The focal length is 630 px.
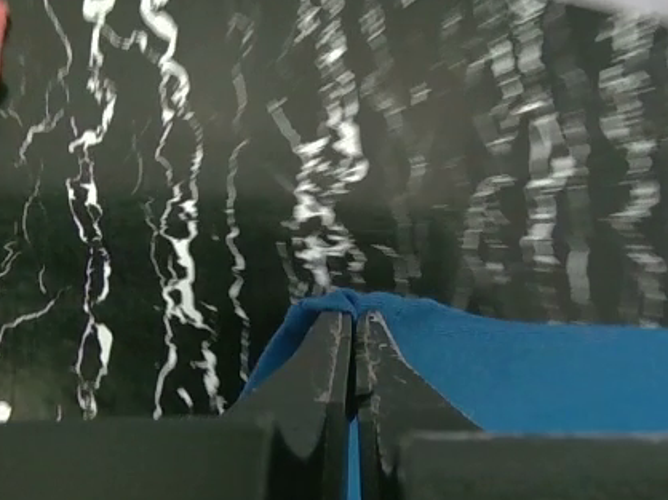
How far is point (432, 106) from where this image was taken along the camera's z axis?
53.4 centimetres

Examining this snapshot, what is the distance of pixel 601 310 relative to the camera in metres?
0.563

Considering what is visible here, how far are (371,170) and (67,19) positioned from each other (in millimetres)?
244

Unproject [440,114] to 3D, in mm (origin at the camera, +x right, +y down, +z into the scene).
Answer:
(93, -118, 537)

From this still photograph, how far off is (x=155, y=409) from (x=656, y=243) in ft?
1.606

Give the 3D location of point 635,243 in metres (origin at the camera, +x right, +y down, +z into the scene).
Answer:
(0.295, -0.006, 0.594)

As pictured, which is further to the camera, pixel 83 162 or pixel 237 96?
pixel 237 96

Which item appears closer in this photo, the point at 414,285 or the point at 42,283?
the point at 42,283

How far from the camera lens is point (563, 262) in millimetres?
557

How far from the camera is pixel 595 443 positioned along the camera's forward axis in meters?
0.033

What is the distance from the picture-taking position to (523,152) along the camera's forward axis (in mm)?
562

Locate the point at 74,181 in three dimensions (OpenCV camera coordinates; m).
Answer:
(-0.172, -0.046, 0.422)

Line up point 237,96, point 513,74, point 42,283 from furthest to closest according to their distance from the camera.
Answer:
1. point 513,74
2. point 237,96
3. point 42,283

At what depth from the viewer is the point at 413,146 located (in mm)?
521

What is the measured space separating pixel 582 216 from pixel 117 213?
1.338 ft

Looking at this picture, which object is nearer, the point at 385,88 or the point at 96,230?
the point at 96,230

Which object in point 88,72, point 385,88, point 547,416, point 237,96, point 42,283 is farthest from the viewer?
point 385,88

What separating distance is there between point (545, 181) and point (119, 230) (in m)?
0.371

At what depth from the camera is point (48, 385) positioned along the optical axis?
39.5cm

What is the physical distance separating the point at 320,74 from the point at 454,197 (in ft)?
0.496

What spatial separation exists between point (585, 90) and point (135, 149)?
0.431 meters

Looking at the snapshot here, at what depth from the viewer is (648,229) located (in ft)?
1.979

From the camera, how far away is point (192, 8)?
47.2 cm
